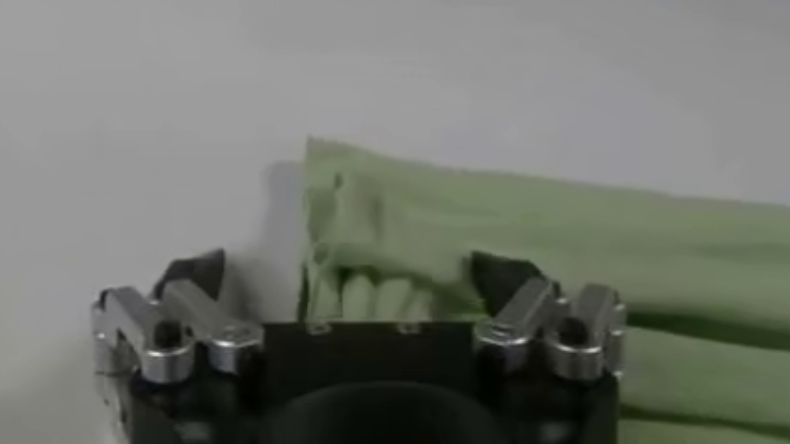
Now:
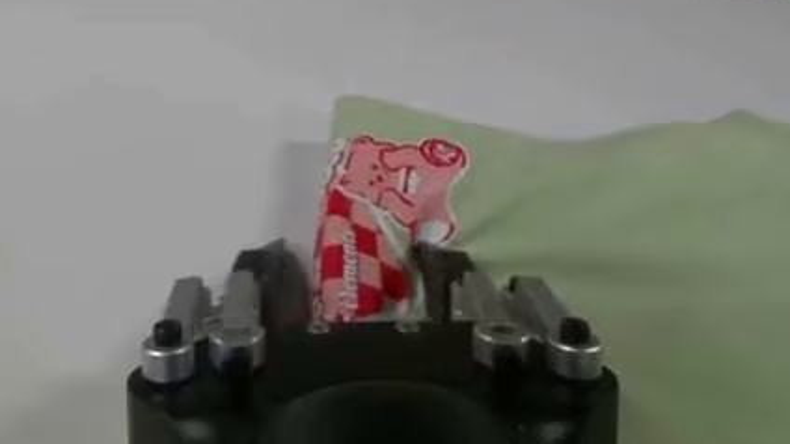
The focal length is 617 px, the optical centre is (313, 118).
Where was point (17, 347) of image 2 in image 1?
out of view
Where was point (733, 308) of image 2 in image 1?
[661, 276]
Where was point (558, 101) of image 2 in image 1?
[517, 78]
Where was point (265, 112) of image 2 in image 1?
[225, 86]
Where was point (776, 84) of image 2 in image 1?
[742, 64]
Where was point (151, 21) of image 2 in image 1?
out of view
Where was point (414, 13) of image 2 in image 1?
out of view
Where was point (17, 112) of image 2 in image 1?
out of view
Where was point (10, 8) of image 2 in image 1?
out of view
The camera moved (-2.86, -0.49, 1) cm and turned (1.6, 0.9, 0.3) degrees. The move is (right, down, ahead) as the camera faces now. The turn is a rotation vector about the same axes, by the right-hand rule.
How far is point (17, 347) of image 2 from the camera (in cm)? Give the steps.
Match in image 1: out of view, so can't triangulate
Estimated depth ≈ 20.2 cm
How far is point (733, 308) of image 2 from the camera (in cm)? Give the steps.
Match in image 1: (661, 276)
Lens distortion: small
Corrected for the turn = (661, 276) rotated by (-1.6, -0.9, -0.3) degrees = (652, 291)
Disparity in x = 652 − 733 = -81 px
Pixels from centre = 652 − 313 = 339 px
Depth = (focal length × move right − pixels from centre × move ahead) ÷ disparity = (617 × (-2.86) − 339 × 1) ÷ (-81) = (-1764.62 − 339) ÷ (-81) = -2103.62 ÷ (-81) = 26.0 cm
